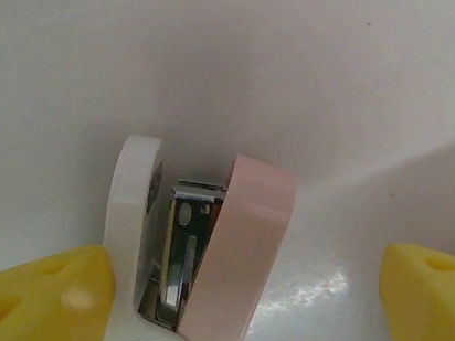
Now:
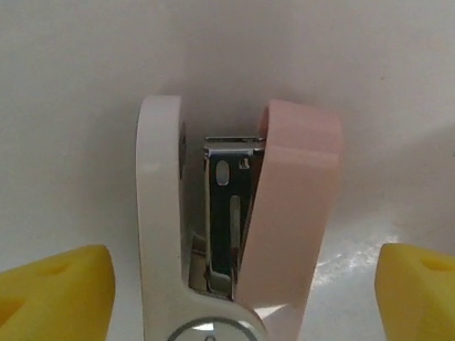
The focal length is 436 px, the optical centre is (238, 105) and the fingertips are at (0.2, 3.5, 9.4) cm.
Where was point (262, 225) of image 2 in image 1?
[211, 267]
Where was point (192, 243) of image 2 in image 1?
[151, 271]
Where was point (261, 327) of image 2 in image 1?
out of view
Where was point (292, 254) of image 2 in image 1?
[232, 293]
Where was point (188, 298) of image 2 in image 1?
[135, 323]
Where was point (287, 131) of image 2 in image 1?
[246, 186]
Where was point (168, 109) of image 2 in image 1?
[147, 150]
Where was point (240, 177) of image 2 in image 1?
[200, 220]
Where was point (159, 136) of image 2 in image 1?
[134, 173]
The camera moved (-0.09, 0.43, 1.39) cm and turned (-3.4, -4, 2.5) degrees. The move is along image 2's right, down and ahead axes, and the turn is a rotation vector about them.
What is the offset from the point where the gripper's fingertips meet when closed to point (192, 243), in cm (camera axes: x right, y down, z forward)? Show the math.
In image 1: (151, 271)
Lens distortion: small
Without the rotation = (151, 271) rotated by (3.4, 4, -2.5) degrees = (190, 243)
Parallax in x = 190 - 192 = -2 px, too small to triangulate
Depth by eye ~ 9.2 cm
Right of the camera = (x - centre x) * depth / focal length = (192 - 238) * 9.2 / 436 = -1.0 cm
Down from the camera = (y - centre y) * depth / focal length = (243 - 105) * 9.2 / 436 = 2.9 cm
Offset = (right, down, depth) - fingertips = (-1.0, 2.9, 9.2) - (0.2, 3.5, 9.4) = (-1.2, -0.6, -0.2) cm
Would closing now pinch that exact spot? yes
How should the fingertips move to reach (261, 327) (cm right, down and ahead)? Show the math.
In image 1: out of view, so can't triangulate
Depth by eye ~ 8.9 cm
Right of the camera = (x - centre x) * depth / focal length = (261 - 238) * 8.9 / 436 = 0.5 cm
Down from the camera = (y - centre y) * depth / focal length = (327 - 105) * 8.9 / 436 = 4.5 cm
Offset = (right, down, depth) - fingertips = (0.5, 4.5, 8.9) - (0.2, 3.5, 9.4) = (0.3, 1.0, -0.5) cm
Would closing now pinch that exact spot? yes
